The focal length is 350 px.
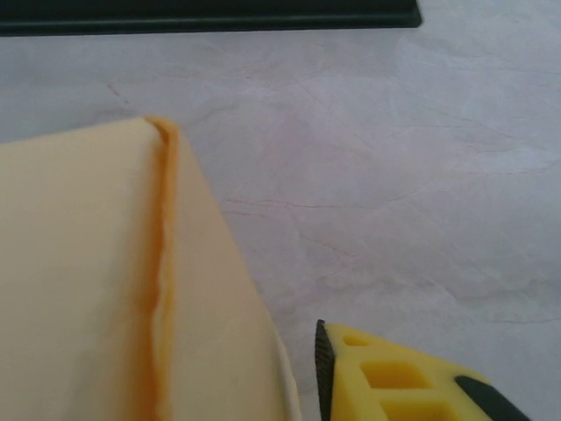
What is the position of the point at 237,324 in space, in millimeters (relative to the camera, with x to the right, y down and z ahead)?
(-17, 49, 148)

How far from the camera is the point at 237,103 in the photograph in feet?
0.629

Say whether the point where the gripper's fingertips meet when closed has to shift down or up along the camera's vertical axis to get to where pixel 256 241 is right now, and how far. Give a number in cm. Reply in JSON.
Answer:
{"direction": "up", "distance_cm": 2.1}

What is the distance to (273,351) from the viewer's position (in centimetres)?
14.6

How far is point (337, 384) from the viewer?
0.067 meters

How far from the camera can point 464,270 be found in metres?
0.165

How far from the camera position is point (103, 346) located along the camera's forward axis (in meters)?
0.143

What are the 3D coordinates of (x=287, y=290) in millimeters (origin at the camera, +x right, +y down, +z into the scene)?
(5, 36, 158)

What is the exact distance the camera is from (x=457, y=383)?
6.0cm

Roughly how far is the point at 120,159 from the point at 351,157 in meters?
0.118

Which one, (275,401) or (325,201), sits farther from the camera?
(325,201)

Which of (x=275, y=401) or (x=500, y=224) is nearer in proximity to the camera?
(x=275, y=401)

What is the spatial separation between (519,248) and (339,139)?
105 millimetres

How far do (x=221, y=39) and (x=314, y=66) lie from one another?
59 millimetres

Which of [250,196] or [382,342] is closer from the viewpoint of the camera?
[382,342]

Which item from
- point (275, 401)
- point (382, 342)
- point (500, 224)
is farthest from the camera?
point (500, 224)

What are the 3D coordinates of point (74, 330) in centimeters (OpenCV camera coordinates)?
(-8.5, 5.0, 14.3)

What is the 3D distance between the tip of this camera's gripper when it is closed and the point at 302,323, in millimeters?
64

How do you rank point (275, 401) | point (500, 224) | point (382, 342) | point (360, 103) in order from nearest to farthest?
1. point (382, 342)
2. point (275, 401)
3. point (500, 224)
4. point (360, 103)

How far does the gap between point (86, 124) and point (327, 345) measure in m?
0.173

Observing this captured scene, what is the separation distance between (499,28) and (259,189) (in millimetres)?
189

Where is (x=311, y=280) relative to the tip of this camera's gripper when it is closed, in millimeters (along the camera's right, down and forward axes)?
(15, -3, 68)

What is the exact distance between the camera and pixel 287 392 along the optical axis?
5.52 inches

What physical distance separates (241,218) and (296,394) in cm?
8.1

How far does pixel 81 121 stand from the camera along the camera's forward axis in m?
0.184

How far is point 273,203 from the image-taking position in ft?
0.566

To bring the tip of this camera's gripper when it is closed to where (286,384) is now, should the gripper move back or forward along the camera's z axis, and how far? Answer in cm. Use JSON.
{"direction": "forward", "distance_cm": 4.8}
